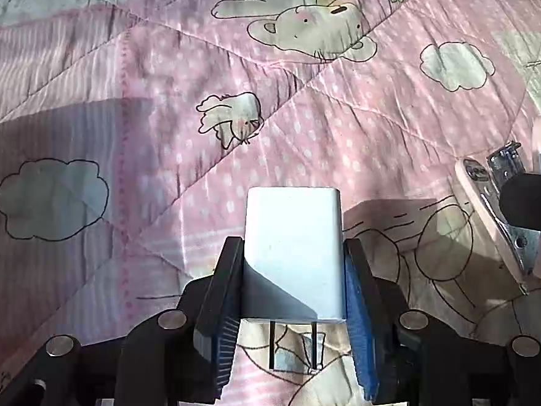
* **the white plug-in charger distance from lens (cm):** 11.3
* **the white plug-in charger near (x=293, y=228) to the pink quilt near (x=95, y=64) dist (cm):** 17.0
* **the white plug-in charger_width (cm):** 2.9
